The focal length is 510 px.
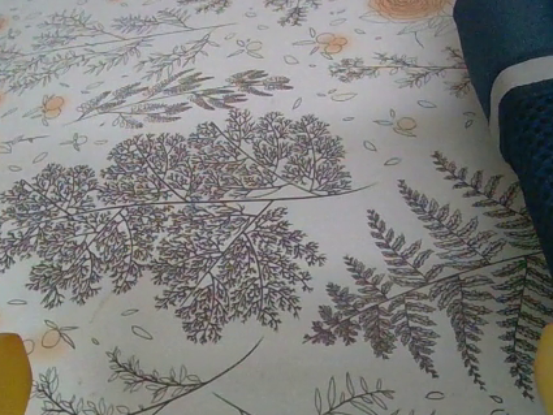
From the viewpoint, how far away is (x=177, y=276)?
0.185 metres

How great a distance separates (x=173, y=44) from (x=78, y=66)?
0.178ft

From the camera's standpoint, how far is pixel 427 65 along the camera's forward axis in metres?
0.229

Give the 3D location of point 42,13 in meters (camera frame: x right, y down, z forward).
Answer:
(-0.150, -0.124, 0.313)

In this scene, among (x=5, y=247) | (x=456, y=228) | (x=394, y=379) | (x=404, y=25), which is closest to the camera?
(x=394, y=379)

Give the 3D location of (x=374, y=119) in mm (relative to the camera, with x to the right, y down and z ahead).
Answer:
(42, -38, 215)

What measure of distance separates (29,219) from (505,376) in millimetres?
187

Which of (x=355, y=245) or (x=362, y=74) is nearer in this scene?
(x=355, y=245)

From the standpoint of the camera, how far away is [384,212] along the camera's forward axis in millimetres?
187

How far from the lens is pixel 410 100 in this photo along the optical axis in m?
0.218

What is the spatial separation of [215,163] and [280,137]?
0.099 feet

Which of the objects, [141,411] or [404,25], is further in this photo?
[404,25]

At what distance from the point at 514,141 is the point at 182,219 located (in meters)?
0.121

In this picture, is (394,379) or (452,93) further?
(452,93)

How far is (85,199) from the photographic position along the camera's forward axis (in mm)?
214

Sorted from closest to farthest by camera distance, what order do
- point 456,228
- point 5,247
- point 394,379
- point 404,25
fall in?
1. point 394,379
2. point 456,228
3. point 5,247
4. point 404,25

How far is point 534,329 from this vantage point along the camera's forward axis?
0.509 ft

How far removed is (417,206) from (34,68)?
0.223 metres

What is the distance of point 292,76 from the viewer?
24.0 centimetres

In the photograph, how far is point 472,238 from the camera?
176mm

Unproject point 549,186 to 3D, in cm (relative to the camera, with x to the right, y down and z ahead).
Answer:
(6.8, -0.5, 12.7)

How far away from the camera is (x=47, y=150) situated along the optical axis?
23.6cm
